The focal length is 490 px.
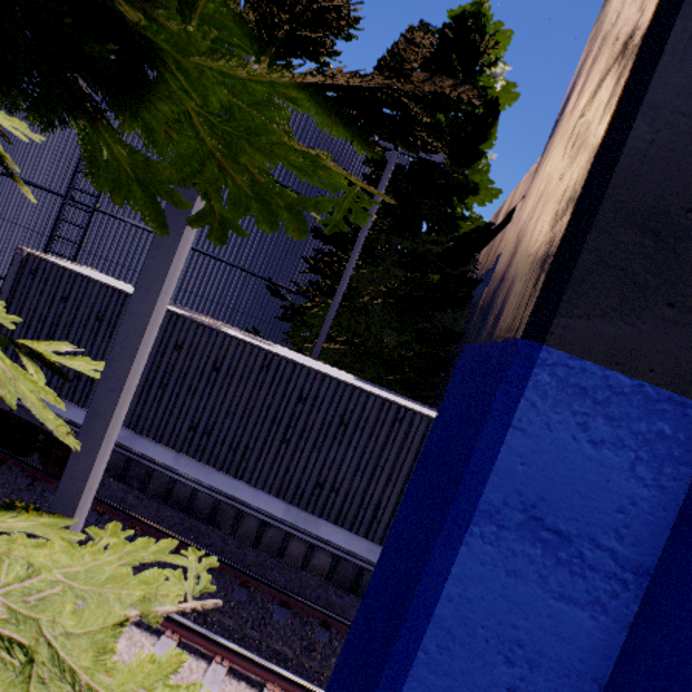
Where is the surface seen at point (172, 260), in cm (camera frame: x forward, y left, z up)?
(304, 111, 55)

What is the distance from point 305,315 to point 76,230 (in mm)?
7654

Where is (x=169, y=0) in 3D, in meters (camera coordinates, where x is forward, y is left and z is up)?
(3.20, 1.20, 2.33)

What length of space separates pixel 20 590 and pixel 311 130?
1653 cm

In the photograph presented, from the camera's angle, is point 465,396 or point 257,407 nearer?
point 465,396

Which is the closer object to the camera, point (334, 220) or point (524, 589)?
point (524, 589)

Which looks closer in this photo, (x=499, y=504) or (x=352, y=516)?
(x=499, y=504)

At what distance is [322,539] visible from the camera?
8.45 m

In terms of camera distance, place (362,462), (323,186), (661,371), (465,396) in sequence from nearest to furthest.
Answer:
1. (661,371)
2. (465,396)
3. (323,186)
4. (362,462)

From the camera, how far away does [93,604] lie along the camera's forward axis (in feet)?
7.40

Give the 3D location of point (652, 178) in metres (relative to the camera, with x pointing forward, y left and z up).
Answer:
(1.35, -0.79, 0.44)

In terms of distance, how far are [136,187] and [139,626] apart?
6.78 metres

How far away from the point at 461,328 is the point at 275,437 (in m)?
9.31

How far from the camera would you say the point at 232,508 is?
872cm

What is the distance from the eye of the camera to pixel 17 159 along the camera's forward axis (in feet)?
49.2

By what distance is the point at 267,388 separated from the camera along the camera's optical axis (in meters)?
8.83

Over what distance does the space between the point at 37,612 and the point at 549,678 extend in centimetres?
204

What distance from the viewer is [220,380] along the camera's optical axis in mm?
8898

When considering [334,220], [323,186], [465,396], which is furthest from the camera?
[334,220]

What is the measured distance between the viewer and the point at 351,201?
2.08 meters

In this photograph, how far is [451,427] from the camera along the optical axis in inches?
73.0

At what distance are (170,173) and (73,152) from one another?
51.6 feet

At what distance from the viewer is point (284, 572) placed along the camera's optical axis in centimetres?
993
